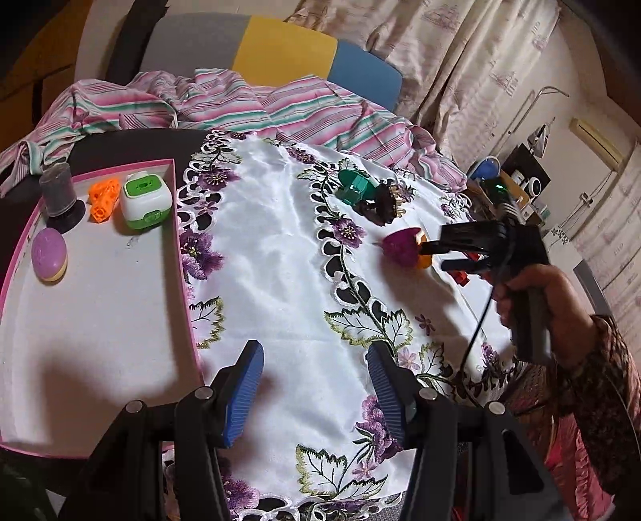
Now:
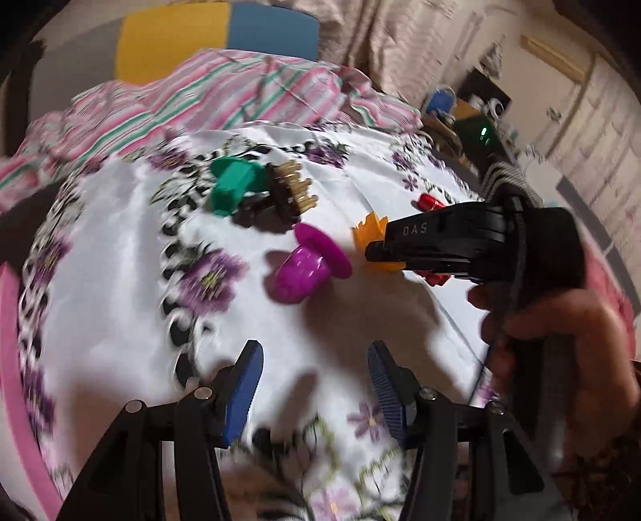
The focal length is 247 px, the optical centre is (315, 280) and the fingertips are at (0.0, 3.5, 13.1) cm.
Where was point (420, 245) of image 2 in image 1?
[463, 239]
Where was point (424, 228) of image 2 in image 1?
[466, 229]
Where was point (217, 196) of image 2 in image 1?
[349, 191]
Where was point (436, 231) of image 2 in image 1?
[473, 231]
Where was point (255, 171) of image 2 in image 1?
[369, 185]
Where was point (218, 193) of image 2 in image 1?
[351, 189]
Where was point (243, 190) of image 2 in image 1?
[363, 193]
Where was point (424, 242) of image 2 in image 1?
[465, 237]
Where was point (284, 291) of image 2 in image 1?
[392, 250]
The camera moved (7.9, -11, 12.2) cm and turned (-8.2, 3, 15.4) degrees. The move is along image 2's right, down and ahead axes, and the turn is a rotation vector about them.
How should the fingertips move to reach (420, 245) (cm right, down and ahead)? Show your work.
In image 1: (463, 239)
Lens distortion: too large to triangulate
Depth by eye ~ 12.4 cm
Right of the camera ~ 5.7 cm
Down from the camera ~ -1.9 cm
From the fingertips = (right, down, depth) - fingertips = (5.7, -1.9, 12.4) - (0.0, 3.5, 13.1) = (5.7, -5.4, -0.7) cm
Would the fingertips close on that exact spot? no
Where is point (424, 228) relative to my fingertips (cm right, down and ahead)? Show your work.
In image 1: (466, 229)
Lens distortion: too large to triangulate
Depth by eye ~ 12.0 cm
Right of the camera ~ 5.8 cm
Down from the camera ~ -2.7 cm
From the fingertips = (right, down, depth) - fingertips = (5.8, -2.7, 12.0) - (0.0, 3.5, 13.1) = (5.8, -6.2, -1.1) cm
Would the fingertips close on that exact spot? no
